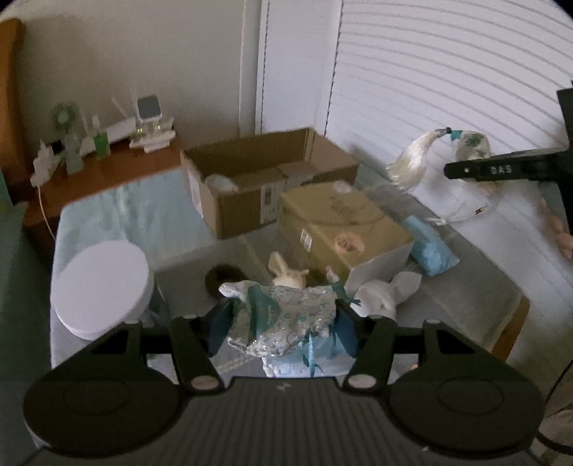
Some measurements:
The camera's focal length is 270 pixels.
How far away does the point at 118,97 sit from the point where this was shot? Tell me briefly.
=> From the viewpoint of this photo, the point at 118,97 is 681 mm away.
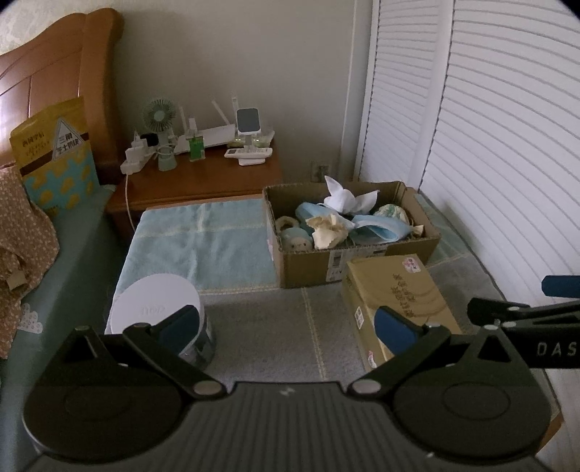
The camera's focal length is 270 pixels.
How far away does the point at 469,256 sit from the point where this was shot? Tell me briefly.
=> From the viewpoint of this photo, the point at 469,256 is 375 mm away.
